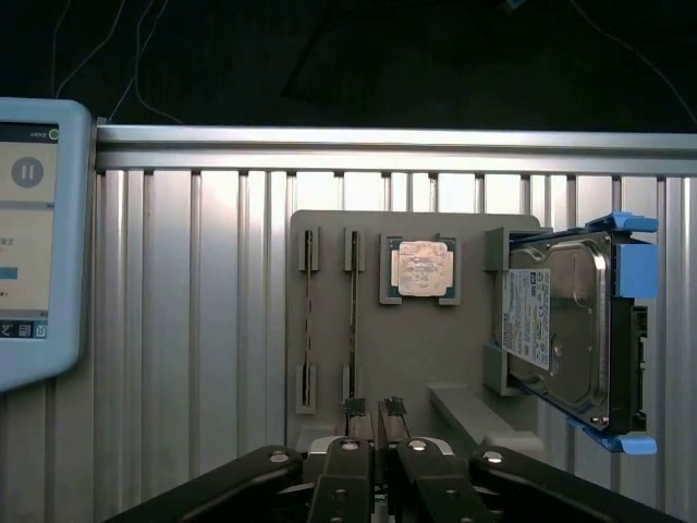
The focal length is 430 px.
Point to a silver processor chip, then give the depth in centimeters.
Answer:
(422,268), 34.0 centimeters

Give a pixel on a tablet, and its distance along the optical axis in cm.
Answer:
[32, 241], 32.2 cm

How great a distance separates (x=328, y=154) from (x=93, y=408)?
0.289 metres

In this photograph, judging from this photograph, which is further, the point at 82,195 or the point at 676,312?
the point at 676,312

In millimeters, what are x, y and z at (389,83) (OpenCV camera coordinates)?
(115, -500, 1165)

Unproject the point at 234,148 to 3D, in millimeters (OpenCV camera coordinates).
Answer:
(-95, -99, 360)

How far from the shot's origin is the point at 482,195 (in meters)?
0.365

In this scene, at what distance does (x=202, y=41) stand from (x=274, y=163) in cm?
103.5

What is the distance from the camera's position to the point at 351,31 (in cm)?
116.8

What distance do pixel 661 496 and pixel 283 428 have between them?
0.328 m

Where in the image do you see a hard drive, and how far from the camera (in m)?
(565,326), 0.239 m

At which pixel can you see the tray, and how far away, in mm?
(370,349), 351 mm

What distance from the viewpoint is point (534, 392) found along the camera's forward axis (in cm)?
28.6

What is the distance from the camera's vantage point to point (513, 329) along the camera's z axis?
0.309 metres

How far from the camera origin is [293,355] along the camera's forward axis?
35.2 cm

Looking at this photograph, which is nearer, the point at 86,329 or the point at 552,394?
the point at 552,394

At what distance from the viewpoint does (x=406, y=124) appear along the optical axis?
3.824 feet

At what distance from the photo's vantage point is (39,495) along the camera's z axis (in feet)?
1.149

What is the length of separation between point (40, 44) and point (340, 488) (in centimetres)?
156.6

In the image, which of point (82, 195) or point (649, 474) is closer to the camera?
point (82, 195)

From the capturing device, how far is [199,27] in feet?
3.871
